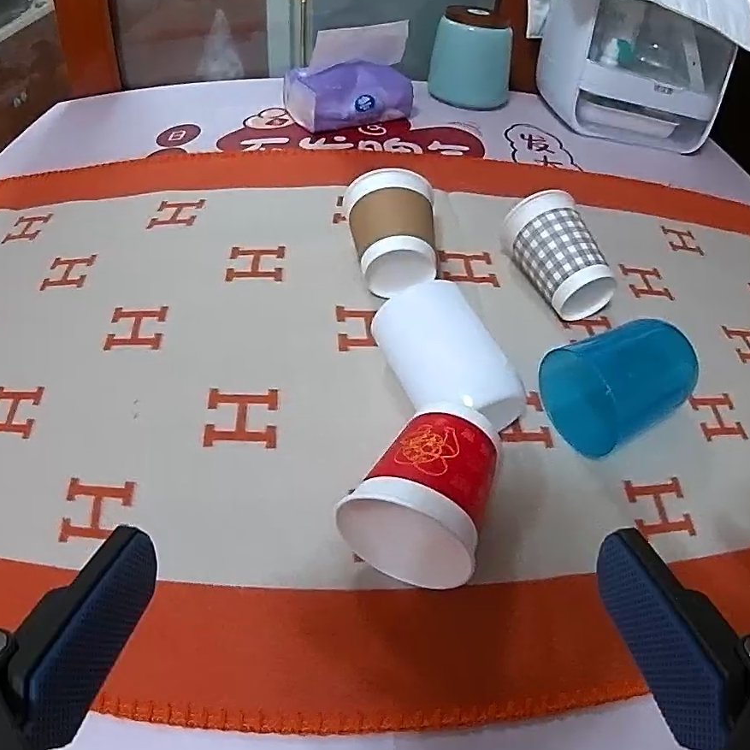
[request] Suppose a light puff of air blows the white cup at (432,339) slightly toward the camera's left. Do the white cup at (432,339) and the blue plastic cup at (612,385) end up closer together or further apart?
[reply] further apart
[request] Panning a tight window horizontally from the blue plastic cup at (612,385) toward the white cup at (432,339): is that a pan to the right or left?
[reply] left
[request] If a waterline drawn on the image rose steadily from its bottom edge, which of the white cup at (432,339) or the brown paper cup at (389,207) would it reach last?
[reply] the brown paper cup
